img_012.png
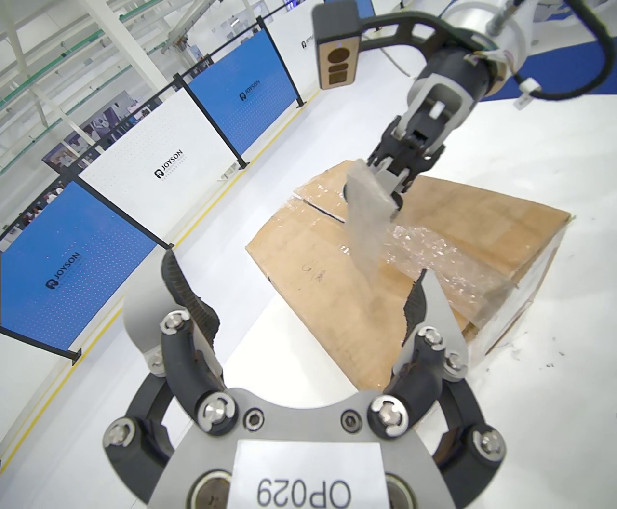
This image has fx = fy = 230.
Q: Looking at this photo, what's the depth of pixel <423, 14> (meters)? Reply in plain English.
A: Roughly 0.15 meters.
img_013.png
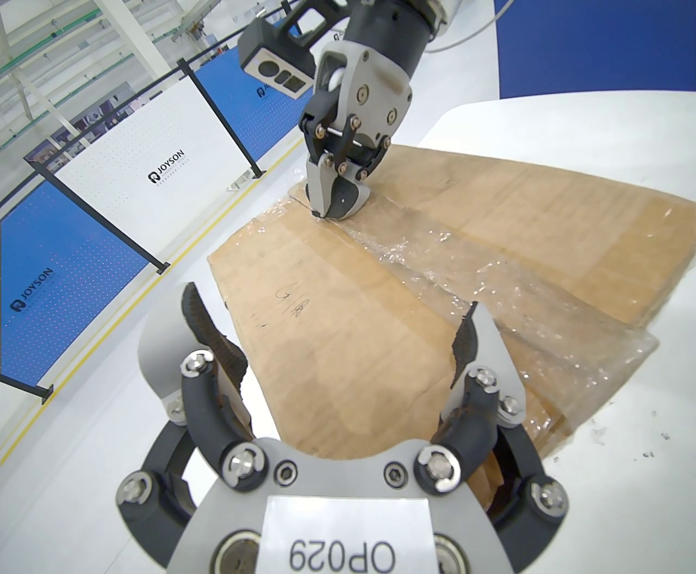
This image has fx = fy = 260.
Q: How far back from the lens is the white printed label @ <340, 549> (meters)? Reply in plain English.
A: The depth is 0.05 meters.
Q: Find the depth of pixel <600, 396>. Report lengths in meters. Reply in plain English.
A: 0.08 meters, roughly.
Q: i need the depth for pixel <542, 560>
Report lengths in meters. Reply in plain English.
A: Approximately 0.16 meters.
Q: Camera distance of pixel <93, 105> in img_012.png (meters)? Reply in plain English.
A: Close to 3.56 meters.
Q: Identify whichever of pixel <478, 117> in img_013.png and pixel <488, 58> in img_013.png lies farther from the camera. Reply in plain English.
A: The more distant is pixel <488, 58> in img_013.png.
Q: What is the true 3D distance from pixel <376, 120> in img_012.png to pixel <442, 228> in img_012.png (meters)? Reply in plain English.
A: About 2.34 meters, straight-line.
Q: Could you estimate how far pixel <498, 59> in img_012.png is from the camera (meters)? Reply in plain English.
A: 0.15 meters.
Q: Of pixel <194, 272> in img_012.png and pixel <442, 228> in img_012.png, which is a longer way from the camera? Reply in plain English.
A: Pixel <194, 272> in img_012.png, by depth.
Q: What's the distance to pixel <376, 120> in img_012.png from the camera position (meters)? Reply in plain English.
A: I'd say 2.11 meters.
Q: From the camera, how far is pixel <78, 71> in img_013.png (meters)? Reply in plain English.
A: It's 3.18 meters away.
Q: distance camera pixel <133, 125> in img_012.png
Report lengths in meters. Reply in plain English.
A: 2.12 meters from the camera.
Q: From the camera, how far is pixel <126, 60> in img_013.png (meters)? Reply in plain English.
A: That's 3.19 meters.
